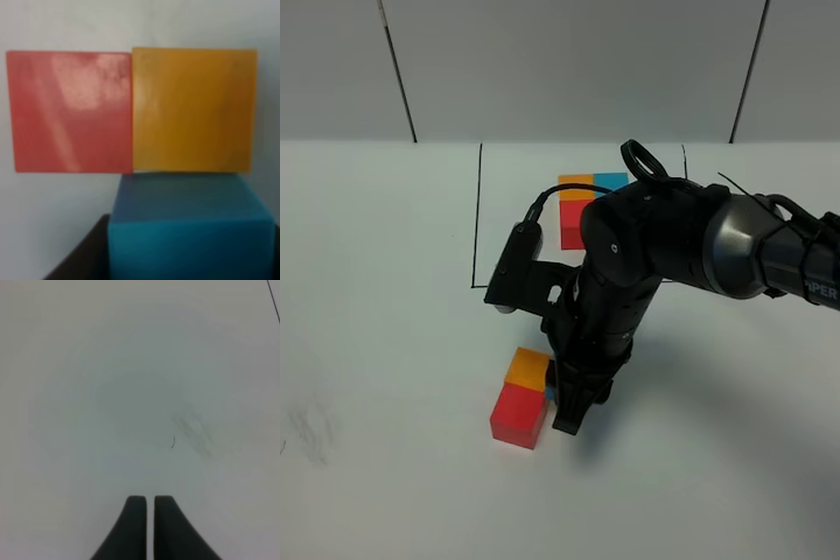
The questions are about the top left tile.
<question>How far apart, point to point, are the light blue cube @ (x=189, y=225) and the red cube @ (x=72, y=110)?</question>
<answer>5.6 centimetres.</answer>
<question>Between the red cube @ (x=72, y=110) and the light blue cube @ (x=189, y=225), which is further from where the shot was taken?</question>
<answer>The red cube.</answer>
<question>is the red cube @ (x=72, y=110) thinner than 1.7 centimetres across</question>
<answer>No.</answer>
